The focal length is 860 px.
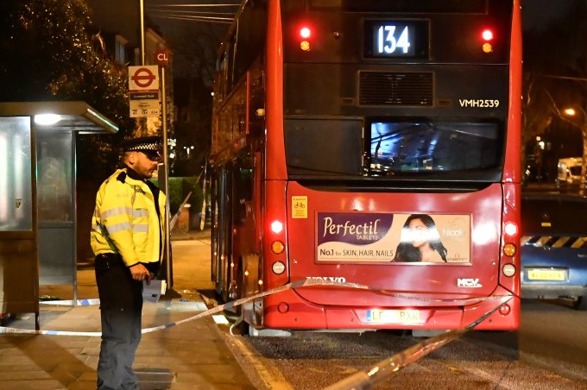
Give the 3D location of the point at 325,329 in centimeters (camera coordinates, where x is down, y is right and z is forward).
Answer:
(137, 33, 886)

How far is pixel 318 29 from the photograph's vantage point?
27.9 feet

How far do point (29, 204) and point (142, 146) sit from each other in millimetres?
4780

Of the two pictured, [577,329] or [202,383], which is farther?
[577,329]

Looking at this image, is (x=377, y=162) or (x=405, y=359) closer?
(x=405, y=359)

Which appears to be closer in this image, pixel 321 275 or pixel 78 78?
pixel 321 275

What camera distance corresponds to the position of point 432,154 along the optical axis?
28.2ft

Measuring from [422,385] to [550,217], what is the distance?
5.68m

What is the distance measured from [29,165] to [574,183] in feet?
185

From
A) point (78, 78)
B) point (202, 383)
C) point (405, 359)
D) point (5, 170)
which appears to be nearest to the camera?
point (405, 359)

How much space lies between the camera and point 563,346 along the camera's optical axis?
10287 mm

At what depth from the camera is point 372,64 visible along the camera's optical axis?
8.53 m

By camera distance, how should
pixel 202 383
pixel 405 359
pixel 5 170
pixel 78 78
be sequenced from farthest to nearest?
1. pixel 78 78
2. pixel 5 170
3. pixel 202 383
4. pixel 405 359

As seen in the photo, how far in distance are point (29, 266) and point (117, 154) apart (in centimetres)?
1146

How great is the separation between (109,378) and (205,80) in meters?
53.7

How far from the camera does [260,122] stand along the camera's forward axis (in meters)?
8.93

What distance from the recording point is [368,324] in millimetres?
8743

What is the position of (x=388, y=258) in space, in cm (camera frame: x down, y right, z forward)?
(64, 95, 864)

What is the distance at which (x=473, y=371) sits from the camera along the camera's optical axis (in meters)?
8.80

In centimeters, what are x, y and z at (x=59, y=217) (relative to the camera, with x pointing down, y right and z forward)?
(33, -336, 1255)

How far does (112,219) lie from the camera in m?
6.24

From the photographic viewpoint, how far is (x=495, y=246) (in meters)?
8.66

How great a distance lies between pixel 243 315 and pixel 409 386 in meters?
2.63
